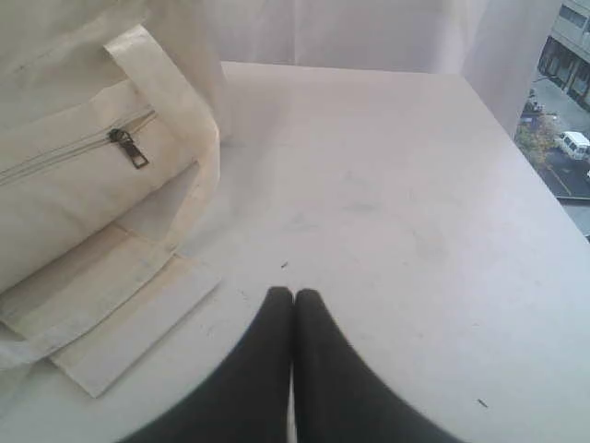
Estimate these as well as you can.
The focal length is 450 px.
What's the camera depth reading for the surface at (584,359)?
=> 29.8 cm
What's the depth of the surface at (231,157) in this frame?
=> 47.0 cm
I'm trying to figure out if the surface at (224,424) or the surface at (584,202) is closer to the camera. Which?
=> the surface at (224,424)
